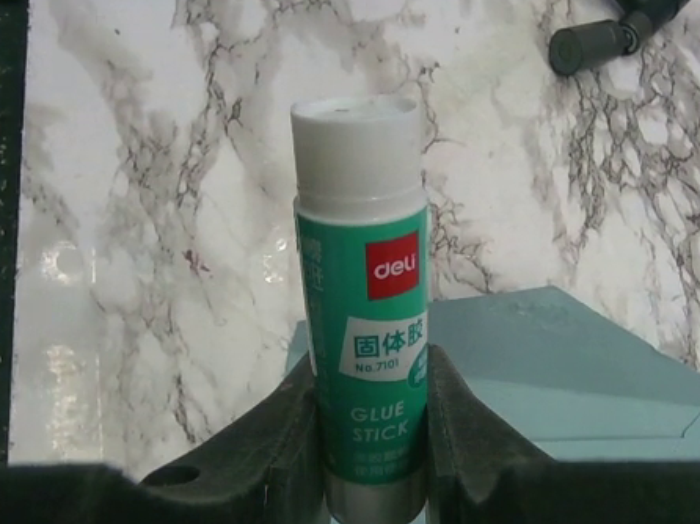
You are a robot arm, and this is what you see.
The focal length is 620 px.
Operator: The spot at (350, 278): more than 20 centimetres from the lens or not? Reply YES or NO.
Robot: NO
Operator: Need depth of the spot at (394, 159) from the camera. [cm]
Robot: Close to 8.0 centimetres.
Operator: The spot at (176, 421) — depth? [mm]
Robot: Looks like 272 millimetres.
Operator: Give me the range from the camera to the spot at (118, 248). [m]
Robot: The spot at (118, 248) sits about 0.297 metres away.
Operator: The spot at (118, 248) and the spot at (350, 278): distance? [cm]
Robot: Around 23.7 centimetres, point to point.
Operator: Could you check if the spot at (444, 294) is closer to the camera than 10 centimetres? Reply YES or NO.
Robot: NO
